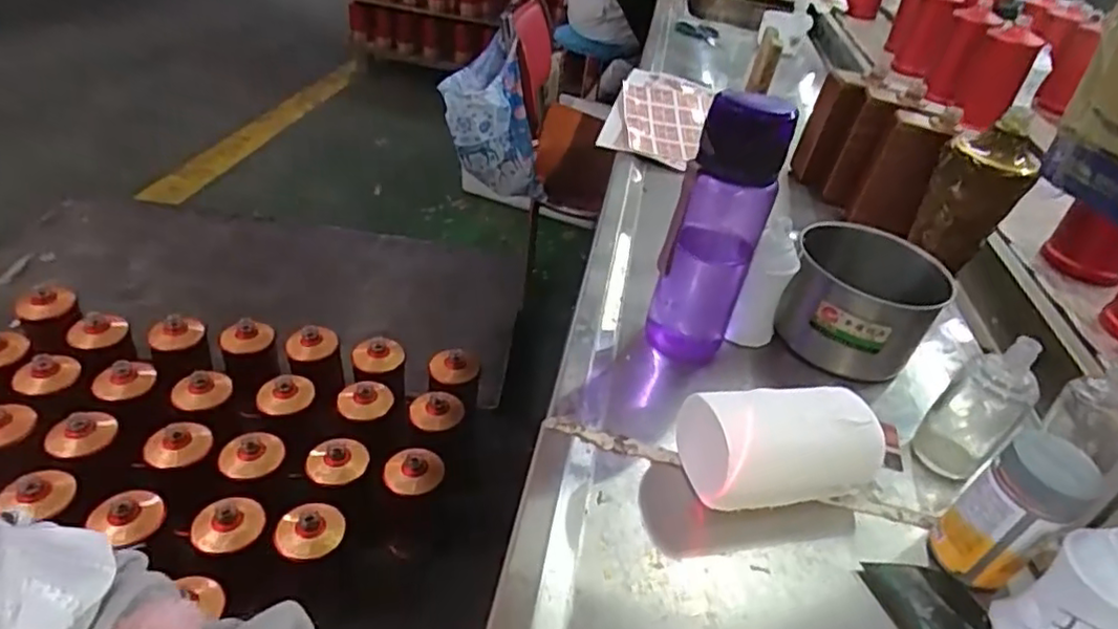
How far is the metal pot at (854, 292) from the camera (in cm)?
63.7
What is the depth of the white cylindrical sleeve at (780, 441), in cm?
48.5
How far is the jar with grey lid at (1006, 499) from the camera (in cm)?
43.9
